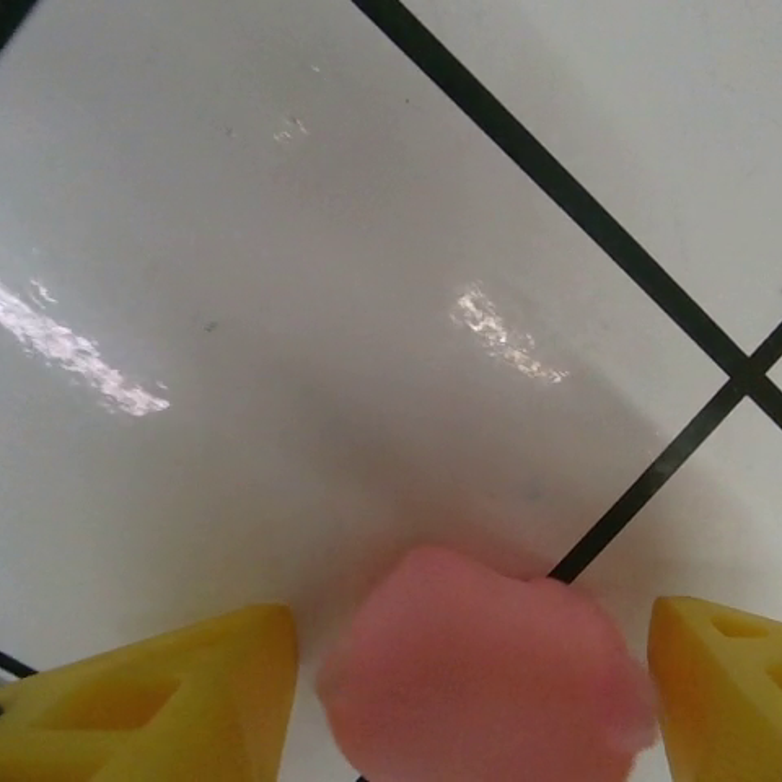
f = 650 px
In 3D, how far are the fingertips from the blurred pink pig seen at (x=481, y=676)? (Unit: inches) Leave out the unit. Answer: 0.4
